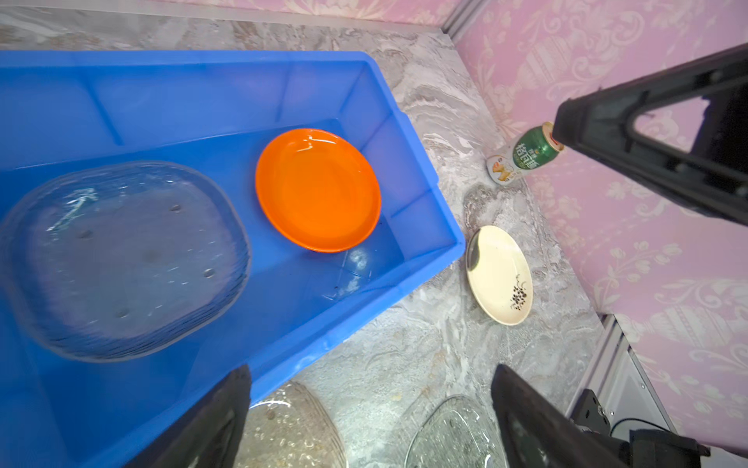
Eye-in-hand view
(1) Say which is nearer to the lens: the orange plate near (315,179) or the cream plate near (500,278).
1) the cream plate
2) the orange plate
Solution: 2
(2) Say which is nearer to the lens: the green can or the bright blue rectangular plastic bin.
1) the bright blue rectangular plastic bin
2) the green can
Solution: 1
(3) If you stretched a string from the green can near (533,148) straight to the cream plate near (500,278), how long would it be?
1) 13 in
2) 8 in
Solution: 2
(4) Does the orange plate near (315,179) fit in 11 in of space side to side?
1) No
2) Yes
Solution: 2
